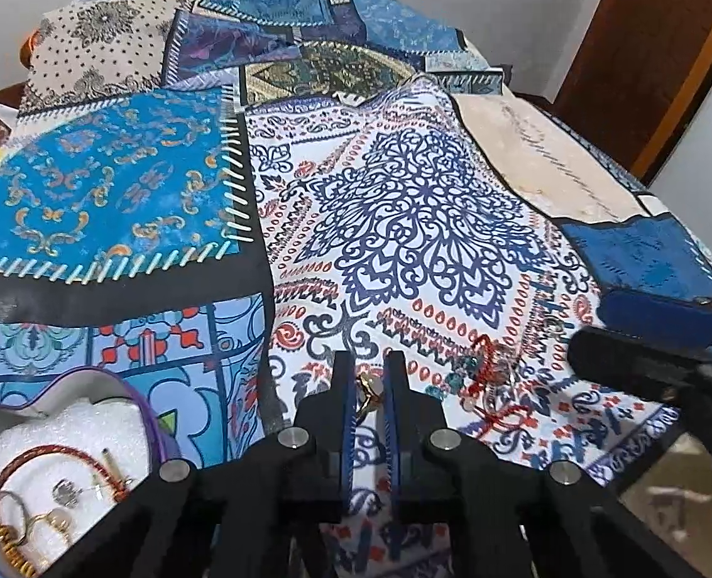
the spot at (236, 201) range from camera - 22.1 cm.
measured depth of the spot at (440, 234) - 16.8 cm.
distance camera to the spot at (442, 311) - 15.1 cm.
